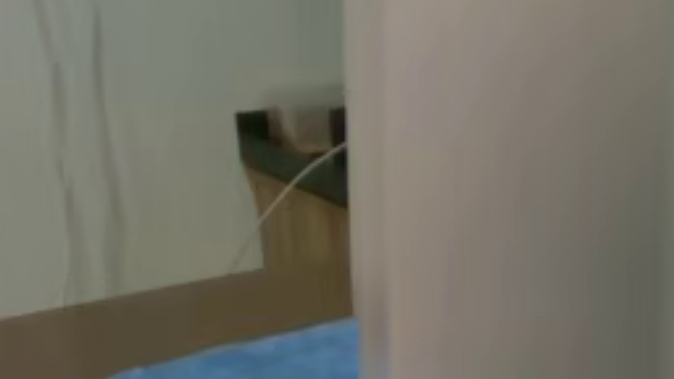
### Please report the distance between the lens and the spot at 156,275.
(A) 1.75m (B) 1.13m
A

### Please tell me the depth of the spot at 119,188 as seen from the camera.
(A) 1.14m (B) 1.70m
B

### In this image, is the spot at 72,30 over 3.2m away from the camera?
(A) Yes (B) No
B

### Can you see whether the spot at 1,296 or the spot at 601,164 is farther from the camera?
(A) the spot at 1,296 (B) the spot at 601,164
A

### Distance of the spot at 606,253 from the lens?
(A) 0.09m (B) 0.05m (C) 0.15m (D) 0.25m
B

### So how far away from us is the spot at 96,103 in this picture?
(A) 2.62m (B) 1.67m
B

